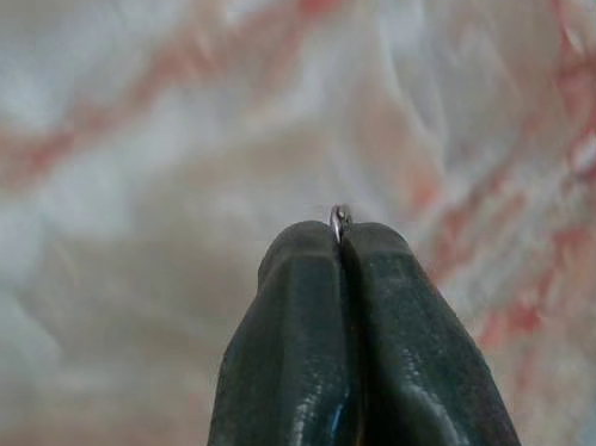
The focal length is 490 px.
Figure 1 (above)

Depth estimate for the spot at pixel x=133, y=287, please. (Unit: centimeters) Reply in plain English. That's 18.3 centimetres.
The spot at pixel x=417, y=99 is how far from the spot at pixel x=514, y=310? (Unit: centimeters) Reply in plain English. Best guess: 23.5 centimetres.
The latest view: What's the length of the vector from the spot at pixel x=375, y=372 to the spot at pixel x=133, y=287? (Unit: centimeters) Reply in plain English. I get 14.3 centimetres.
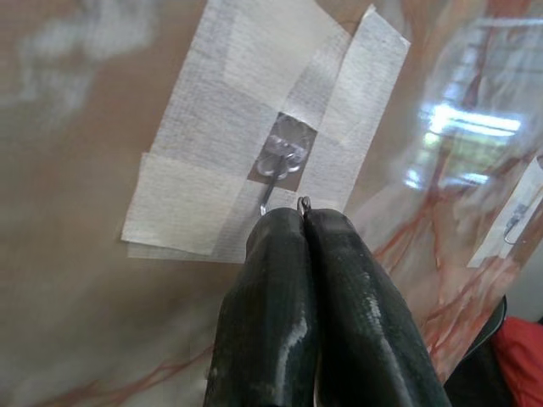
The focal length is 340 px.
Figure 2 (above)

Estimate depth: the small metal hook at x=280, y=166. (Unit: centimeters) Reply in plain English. Roughly 11.6 centimetres from the viewpoint.
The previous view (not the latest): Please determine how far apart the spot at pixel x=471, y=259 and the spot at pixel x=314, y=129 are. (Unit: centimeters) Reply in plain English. Around 16.6 centimetres, point to point.
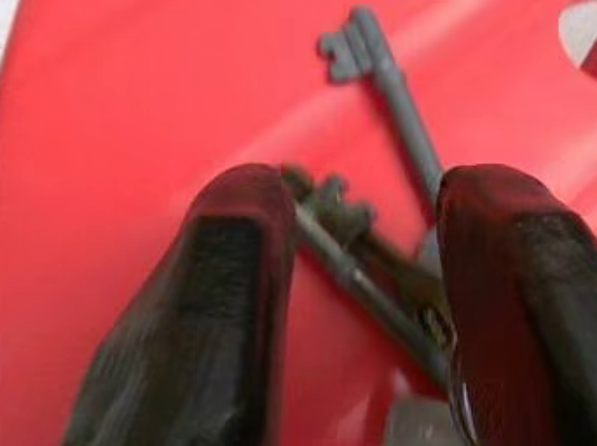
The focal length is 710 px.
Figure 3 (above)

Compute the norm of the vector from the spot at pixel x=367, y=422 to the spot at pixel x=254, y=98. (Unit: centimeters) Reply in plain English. Straight line: 6.1 centimetres.
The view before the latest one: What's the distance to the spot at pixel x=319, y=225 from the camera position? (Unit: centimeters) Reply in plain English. I'd say 8.9 centimetres.
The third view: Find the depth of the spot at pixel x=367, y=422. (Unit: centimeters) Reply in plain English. It's about 11.3 centimetres away.
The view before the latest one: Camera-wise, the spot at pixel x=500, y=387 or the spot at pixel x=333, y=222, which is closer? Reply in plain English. The spot at pixel x=333, y=222 is in front.
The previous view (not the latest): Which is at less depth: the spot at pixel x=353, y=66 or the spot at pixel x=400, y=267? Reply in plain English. I'd say the spot at pixel x=353, y=66.
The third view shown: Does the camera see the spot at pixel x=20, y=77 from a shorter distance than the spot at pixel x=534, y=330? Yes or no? No
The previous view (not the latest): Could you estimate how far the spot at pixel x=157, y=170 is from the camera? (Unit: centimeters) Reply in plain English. Its depth is about 9.1 centimetres.
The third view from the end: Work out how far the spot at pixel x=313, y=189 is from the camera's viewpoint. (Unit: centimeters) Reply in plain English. About 21.0 centimetres.
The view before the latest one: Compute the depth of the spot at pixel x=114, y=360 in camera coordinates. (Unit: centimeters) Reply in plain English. Roughly 11.0 centimetres.
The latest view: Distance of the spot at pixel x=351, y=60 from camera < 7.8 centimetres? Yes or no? No
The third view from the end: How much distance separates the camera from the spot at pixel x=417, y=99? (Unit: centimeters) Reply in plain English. About 22.0 centimetres from the camera.
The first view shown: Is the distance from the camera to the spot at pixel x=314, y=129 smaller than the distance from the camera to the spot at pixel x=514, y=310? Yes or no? Yes
